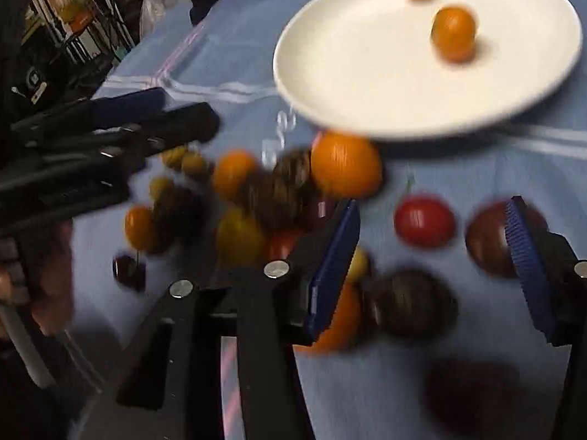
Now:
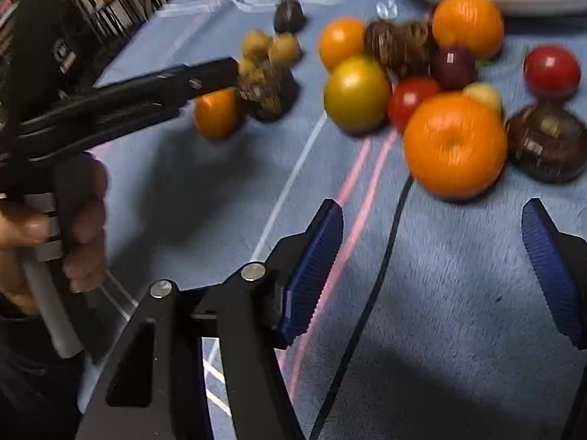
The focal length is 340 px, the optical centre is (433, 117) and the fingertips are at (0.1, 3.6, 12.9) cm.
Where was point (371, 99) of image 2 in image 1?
[249, 252]
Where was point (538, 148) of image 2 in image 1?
[387, 321]
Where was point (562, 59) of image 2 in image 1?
[433, 213]
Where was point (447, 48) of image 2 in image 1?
[323, 192]
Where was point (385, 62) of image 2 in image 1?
[259, 217]
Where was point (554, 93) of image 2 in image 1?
[423, 247]
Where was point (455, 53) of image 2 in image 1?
[327, 203]
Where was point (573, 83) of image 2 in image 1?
[443, 238]
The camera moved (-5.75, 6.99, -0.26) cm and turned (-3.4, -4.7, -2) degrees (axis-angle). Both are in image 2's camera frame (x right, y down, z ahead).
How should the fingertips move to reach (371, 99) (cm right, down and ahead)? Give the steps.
Match in image 1: (249, 252)
Lens distortion: too large to triangulate
Estimated depth ≈ 17.1 cm
Right of the camera = (x - centre x) × depth / focal length = (371 - 433) × 17.1 / 340 = -3.1 cm
Down from the camera = (y - centre y) × depth / focal length = (99 - 117) × 17.1 / 340 = -0.9 cm
From the fingertips = (right, down, depth) - fingertips = (-3.1, -0.9, 17.1) - (0.1, 3.6, 12.9) = (-3.2, -4.5, 4.2) cm
Between the fingers? no
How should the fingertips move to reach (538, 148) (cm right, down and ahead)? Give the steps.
Match in image 1: (387, 321)
Lens distortion: too large to triangulate
Estimated depth ≈ 14.2 cm
Right of the camera = (x - centre x) × depth / focal length = (538 - 433) × 14.2 / 340 = 4.4 cm
Down from the camera = (y - centre y) × depth / focal length = (148 - 117) × 14.2 / 340 = 1.3 cm
From the fingertips = (right, down, depth) - fingertips = (4.4, 1.3, 14.2) - (0.1, 3.6, 12.9) = (4.3, -2.3, 1.3) cm
Between the fingers? no
